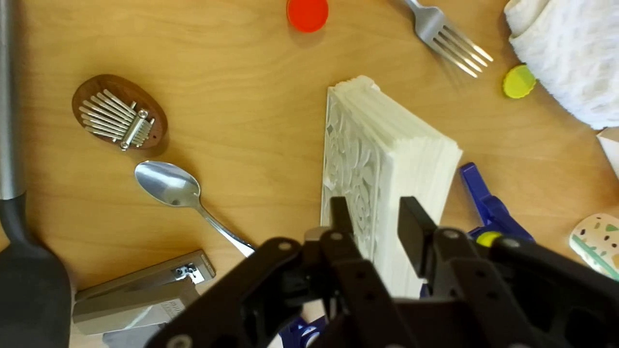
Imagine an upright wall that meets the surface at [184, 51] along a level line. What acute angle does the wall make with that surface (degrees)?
90 degrees
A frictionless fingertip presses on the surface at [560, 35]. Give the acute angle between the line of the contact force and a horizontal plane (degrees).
85 degrees
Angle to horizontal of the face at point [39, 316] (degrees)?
20 degrees
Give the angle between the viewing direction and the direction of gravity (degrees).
28 degrees
